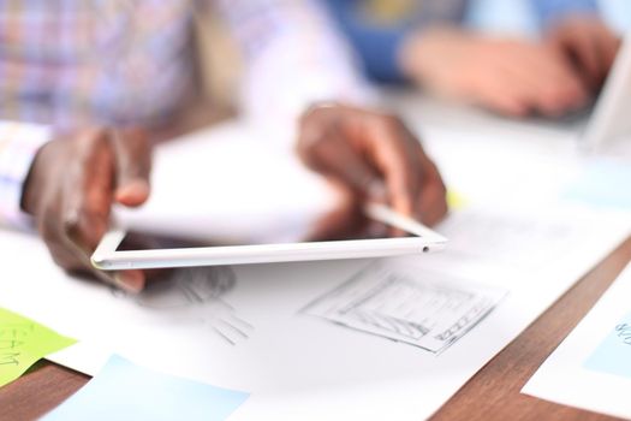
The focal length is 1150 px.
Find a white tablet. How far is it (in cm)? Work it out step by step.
Location: (272, 250)
Endpoints: (91, 260), (445, 238)
Apparent span = √((445 − 91)² + (260 − 238)²) = 355 px
Actual span ≈ 18.4 cm
Depth = focal length × actual span / apparent span = 1150 × 18.4 / 355 = 59.6 cm
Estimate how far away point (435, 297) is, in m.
0.665
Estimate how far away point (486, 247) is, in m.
0.736
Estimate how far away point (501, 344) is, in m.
0.612
